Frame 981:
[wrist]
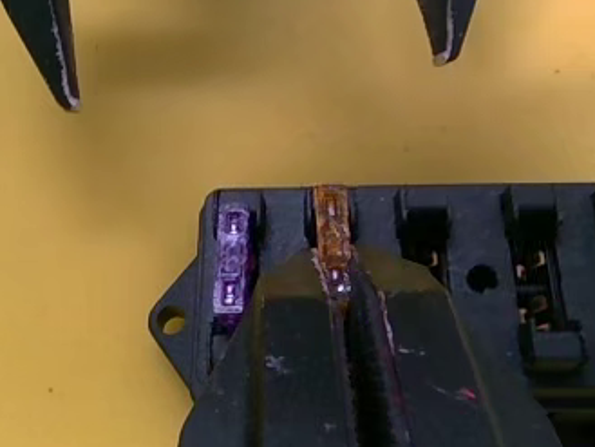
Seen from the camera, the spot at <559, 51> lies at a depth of sixteen centimetres.
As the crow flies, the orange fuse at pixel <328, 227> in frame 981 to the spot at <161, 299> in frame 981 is four centimetres.
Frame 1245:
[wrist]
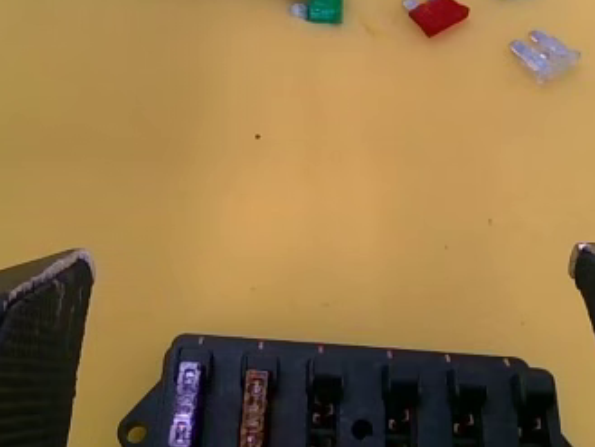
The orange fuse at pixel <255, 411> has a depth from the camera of fifteen centimetres.
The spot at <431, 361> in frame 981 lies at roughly seven centimetres from the camera.
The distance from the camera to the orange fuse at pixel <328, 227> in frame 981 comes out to eleven centimetres.
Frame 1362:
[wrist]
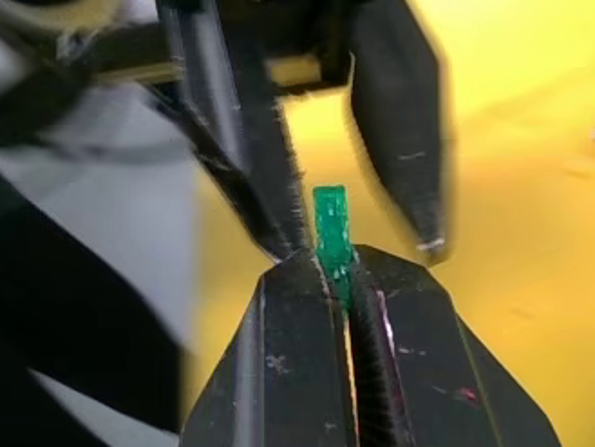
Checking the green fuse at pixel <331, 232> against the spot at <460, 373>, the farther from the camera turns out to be the green fuse at pixel <331, 232>.
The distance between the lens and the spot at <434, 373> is seven centimetres.
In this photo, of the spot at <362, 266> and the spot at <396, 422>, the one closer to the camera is the spot at <396, 422>.
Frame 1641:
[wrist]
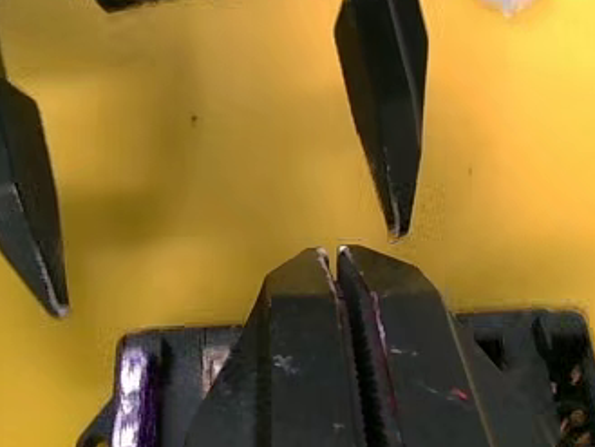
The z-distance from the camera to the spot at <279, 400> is six centimetres.
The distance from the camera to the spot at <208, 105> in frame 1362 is fourteen centimetres.
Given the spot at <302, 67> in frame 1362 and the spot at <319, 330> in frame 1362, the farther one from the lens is the spot at <302, 67> in frame 1362.
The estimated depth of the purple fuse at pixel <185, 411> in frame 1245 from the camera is fifteen centimetres.
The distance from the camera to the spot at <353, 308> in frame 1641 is eight centimetres.
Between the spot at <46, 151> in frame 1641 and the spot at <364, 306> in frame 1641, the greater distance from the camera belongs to the spot at <46, 151> in frame 1641.
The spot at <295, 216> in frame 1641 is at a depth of eighteen centimetres.
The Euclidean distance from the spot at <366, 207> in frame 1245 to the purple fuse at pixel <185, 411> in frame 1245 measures nine centimetres.
